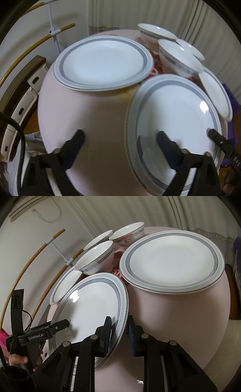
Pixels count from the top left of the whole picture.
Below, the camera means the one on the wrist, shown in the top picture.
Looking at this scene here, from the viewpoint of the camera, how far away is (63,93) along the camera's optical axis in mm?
127

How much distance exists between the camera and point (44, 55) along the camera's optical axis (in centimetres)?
67.6

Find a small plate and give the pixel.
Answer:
[215, 93]

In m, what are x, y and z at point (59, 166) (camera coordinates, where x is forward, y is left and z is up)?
(0.041, 0.037, -0.040)

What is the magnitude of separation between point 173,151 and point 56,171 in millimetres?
85

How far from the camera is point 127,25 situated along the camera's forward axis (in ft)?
3.115

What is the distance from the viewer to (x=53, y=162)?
0.042 metres

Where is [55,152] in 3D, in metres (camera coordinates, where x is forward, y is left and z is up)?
(0.053, 0.048, -0.038)

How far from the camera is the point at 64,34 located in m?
0.747

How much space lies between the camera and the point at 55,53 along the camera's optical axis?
0.794 meters

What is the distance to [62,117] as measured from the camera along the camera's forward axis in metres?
0.109

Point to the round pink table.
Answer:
[90, 117]
